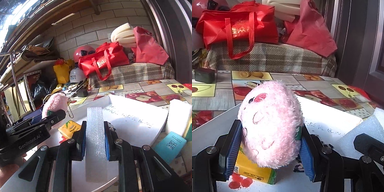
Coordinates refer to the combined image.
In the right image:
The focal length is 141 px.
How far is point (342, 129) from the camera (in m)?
0.292
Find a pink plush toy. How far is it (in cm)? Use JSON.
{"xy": [270, 123], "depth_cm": 9.0}
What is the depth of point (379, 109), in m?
0.226
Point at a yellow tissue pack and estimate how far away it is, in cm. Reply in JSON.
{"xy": [256, 171], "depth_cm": 14.8}
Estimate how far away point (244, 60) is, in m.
0.679
